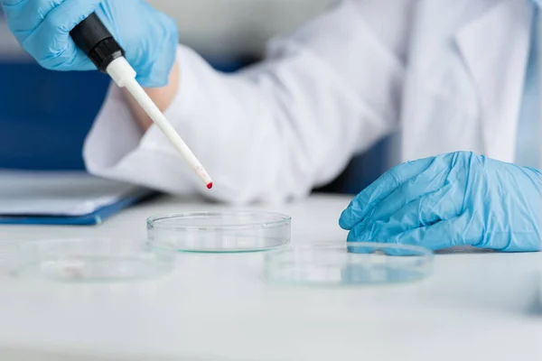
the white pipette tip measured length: 4.2 inches
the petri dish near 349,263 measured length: 3.8 inches
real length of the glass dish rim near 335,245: 3.7 inches
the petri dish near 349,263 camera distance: 23.6 inches
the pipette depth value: 26.5 inches
